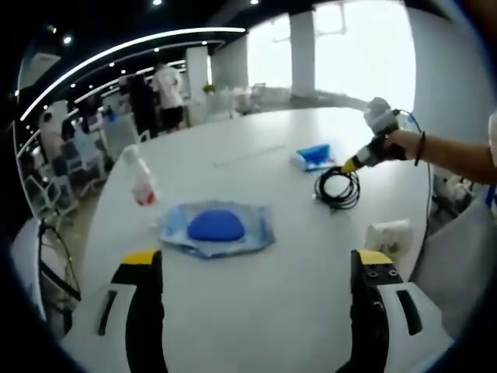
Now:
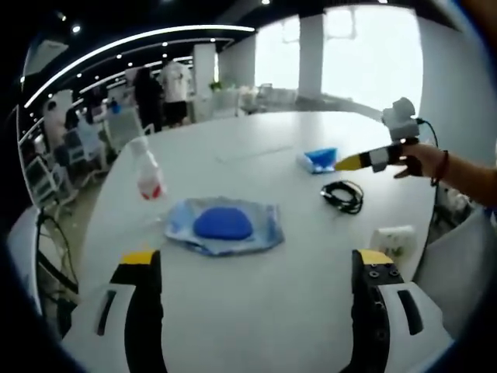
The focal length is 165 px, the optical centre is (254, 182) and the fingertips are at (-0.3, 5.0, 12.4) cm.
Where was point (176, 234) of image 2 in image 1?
[171, 238]
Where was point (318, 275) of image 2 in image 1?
[313, 274]
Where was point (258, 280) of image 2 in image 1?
[253, 280]
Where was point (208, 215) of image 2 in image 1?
[201, 218]
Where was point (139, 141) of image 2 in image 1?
[130, 150]
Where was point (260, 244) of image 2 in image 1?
[253, 245]
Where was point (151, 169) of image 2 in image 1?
[145, 177]
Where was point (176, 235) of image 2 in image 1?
[171, 239]
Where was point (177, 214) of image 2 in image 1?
[171, 218]
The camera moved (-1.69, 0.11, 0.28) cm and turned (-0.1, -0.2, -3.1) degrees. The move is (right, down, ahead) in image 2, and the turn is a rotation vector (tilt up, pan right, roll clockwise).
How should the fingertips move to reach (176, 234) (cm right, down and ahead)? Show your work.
Same point in image 1: (171, 238)
Lens distortion: too large to triangulate
Depth ≈ 26.2 cm
Right of the camera ≈ -14.1 cm
Down from the camera ≈ 9.3 cm
From the fingertips = (right, down, depth) - fingertips = (-14.1, 9.3, 26.2) - (-0.3, 5.0, 12.4) = (-13.8, 4.3, 13.8) cm
Is that point where the fingertips would close? no
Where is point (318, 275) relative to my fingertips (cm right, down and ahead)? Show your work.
Same point in image 1: (313, 274)
Lens distortion: too large to triangulate
Depth ≈ 21.4 cm
Right of the camera ≈ 10.0 cm
Down from the camera ≈ 14.5 cm
From the fingertips = (right, down, depth) - fingertips = (10.0, 14.5, 21.4) - (-0.3, 5.0, 12.4) = (10.3, 9.5, 9.0) cm
Is that point where the fingertips would close? no
